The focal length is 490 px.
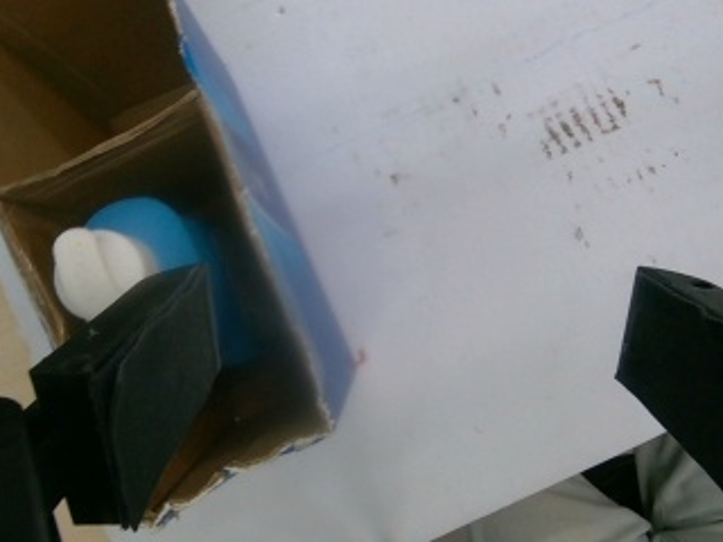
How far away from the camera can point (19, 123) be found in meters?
0.247

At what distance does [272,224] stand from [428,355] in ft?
0.554

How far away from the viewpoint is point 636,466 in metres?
0.560

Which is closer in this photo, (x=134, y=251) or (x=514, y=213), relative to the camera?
(x=134, y=251)

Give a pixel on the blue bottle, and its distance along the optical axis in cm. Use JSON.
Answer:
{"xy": [159, 242], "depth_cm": 19.3}

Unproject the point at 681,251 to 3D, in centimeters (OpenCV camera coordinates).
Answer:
(24.1, -1.5, 36.2)

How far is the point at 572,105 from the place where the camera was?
367 mm

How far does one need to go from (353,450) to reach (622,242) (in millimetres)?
254

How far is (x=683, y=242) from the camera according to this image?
36.3 centimetres

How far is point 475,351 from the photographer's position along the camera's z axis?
36.3 cm

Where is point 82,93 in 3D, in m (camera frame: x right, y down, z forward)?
(-0.185, -0.118, 0.327)

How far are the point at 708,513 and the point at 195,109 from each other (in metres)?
0.602

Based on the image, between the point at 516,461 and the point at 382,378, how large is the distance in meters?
0.117

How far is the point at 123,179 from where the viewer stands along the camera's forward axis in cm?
24.1

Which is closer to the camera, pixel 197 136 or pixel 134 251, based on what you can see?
pixel 134 251

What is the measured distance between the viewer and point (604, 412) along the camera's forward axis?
0.360 metres

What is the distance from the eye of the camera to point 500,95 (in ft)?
1.208

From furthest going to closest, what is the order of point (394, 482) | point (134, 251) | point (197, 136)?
1. point (394, 482)
2. point (197, 136)
3. point (134, 251)
